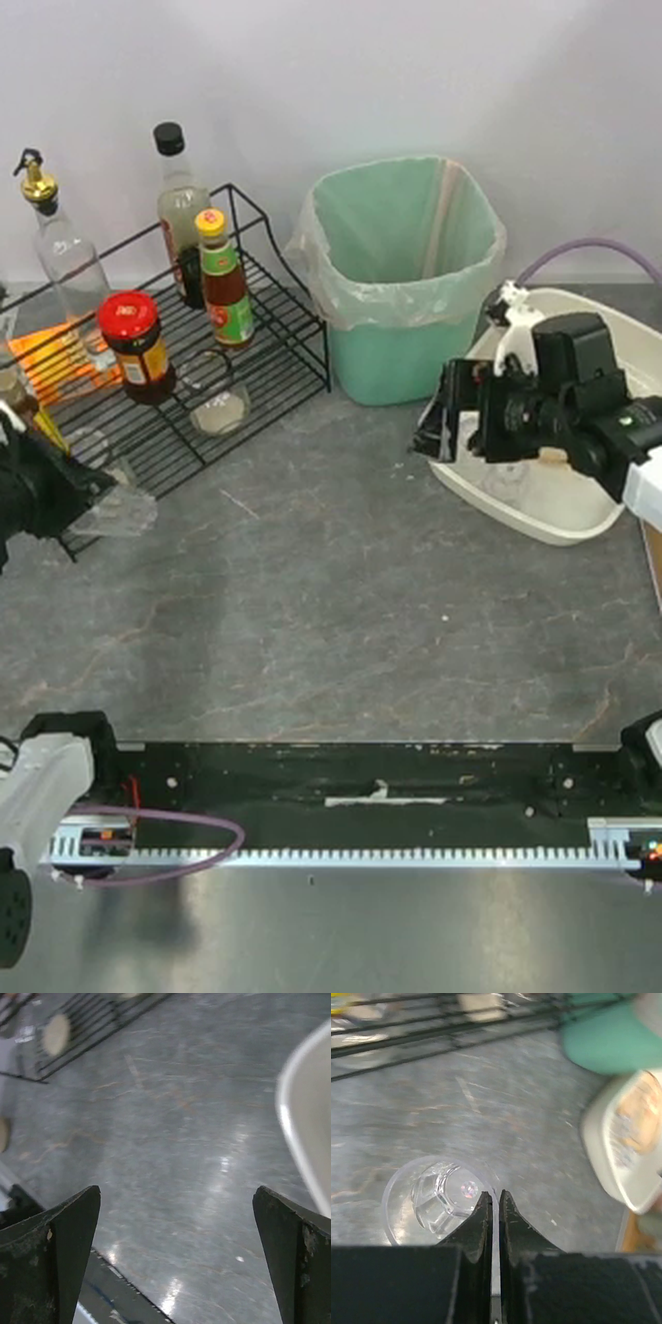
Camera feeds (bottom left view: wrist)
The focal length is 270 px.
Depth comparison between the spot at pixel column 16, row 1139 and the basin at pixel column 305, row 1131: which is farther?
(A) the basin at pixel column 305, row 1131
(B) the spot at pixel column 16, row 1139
(B) the spot at pixel column 16, row 1139
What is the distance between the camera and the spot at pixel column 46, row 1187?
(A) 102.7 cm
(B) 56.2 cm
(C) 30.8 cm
(B) 56.2 cm
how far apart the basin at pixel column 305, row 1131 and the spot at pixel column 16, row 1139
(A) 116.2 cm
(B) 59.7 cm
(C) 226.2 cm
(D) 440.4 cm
(B) 59.7 cm
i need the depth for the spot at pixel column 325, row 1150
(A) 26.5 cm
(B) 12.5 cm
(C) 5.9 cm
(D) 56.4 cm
(A) 26.5 cm
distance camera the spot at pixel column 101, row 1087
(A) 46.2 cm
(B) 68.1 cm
(A) 46.2 cm
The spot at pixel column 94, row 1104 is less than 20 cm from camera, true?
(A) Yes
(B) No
(B) No
